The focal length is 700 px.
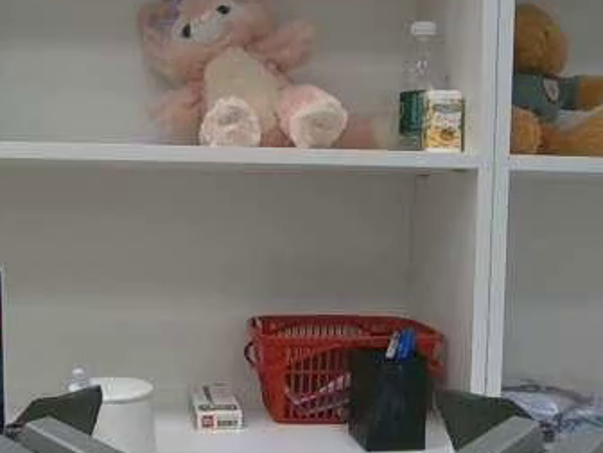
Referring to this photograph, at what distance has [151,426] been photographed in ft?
2.269

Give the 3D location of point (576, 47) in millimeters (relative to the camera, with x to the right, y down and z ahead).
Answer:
(421, -275, 1126)

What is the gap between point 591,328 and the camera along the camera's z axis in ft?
3.775

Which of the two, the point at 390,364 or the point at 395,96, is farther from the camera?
the point at 395,96

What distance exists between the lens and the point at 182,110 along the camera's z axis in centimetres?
93.6

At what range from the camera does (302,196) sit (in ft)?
3.473

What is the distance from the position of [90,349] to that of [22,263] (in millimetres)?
161

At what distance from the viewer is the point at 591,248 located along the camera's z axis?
3.758 ft

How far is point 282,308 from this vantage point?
105.9cm

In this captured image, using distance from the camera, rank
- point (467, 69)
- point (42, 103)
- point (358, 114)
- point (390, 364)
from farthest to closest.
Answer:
point (358, 114)
point (42, 103)
point (467, 69)
point (390, 364)

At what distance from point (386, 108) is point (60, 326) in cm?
58.3

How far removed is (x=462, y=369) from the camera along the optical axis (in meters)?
0.885

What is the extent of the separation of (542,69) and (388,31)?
0.741ft

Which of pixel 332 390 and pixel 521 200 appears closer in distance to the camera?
pixel 332 390

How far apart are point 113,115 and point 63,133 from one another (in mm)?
77

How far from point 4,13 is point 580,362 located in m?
1.024

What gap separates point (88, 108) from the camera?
1001 millimetres

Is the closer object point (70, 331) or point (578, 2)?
point (70, 331)

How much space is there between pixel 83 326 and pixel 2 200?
218mm

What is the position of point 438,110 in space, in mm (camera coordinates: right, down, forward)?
(167, -143, 889)

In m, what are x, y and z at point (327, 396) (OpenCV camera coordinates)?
(0.032, 0.217, 0.901)

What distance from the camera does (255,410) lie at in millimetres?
952

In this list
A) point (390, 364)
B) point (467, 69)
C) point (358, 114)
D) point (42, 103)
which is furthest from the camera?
point (358, 114)
